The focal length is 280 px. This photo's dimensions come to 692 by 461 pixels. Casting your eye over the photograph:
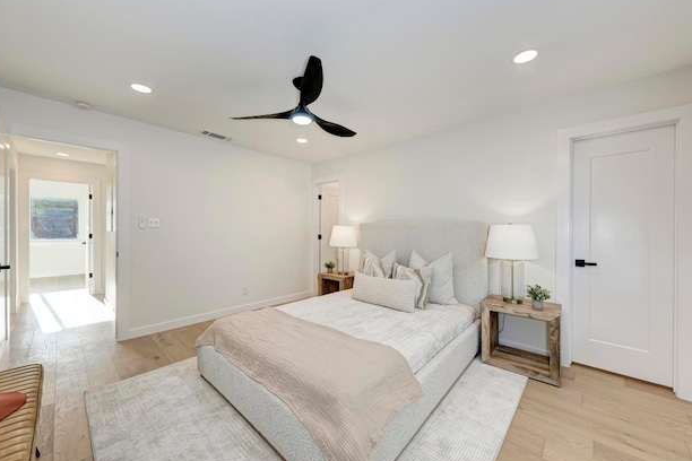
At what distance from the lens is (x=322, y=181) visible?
4957mm

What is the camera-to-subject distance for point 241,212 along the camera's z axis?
14.0ft

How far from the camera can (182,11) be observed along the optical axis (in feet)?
5.30

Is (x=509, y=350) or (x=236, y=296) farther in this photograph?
(x=236, y=296)

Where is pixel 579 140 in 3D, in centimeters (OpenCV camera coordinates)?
(216, -83, 260)

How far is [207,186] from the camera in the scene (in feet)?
12.8

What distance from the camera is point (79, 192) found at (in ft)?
24.2

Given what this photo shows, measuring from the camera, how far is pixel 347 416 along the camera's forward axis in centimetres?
128

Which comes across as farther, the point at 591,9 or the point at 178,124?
the point at 178,124

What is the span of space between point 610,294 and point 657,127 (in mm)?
1427

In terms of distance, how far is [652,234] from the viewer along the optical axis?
229 cm

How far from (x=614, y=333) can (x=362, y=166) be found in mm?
3365

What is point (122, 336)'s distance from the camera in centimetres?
324

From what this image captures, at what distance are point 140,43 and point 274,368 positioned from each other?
2262 mm

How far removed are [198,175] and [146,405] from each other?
8.87 feet

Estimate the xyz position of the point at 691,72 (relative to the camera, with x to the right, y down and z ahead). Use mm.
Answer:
(2567, -1172, 2074)

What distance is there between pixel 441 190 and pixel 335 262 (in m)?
2.31

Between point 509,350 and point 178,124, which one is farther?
point 178,124

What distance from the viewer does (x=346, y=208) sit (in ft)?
14.9

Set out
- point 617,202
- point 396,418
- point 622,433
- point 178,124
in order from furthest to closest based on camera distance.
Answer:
point 178,124, point 617,202, point 622,433, point 396,418

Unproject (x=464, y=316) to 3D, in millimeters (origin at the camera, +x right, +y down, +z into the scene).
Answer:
(1086, 794, 2603)

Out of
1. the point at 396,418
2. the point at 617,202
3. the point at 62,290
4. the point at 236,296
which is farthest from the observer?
the point at 62,290

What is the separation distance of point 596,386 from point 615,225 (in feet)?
4.46
